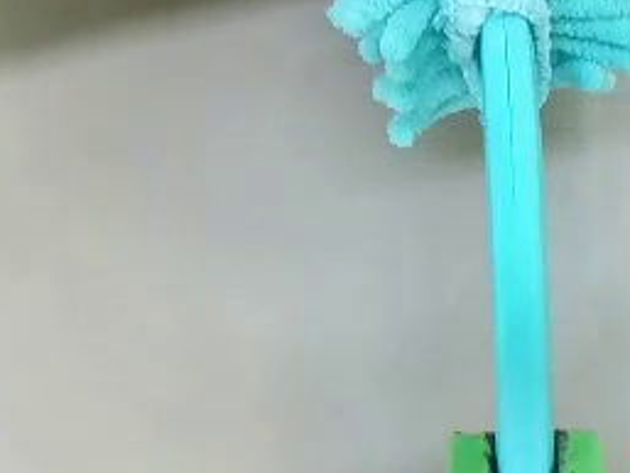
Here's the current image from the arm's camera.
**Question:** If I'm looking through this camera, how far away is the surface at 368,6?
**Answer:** In this image, the depth of the surface at 368,6 is roughly 16.1 cm.

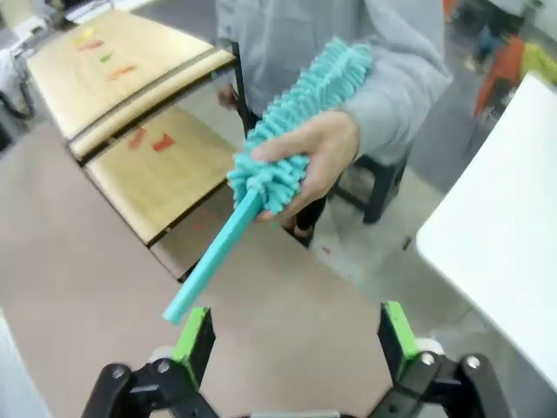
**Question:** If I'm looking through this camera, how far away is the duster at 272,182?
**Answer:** In this image, the depth of the duster at 272,182 is roughly 30.2 cm.

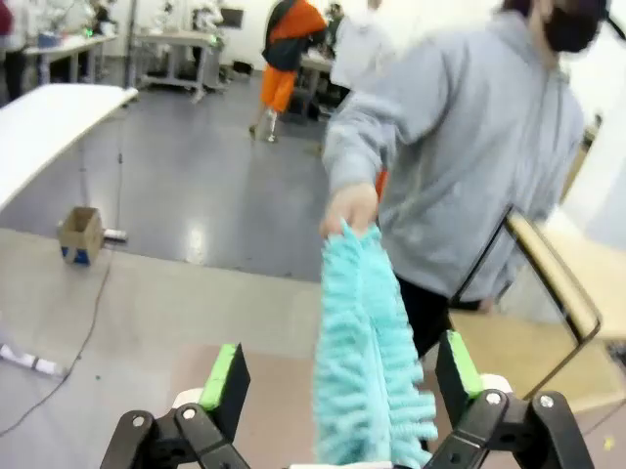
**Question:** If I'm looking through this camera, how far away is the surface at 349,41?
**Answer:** In this image, the depth of the surface at 349,41 is roughly 285.7 cm.

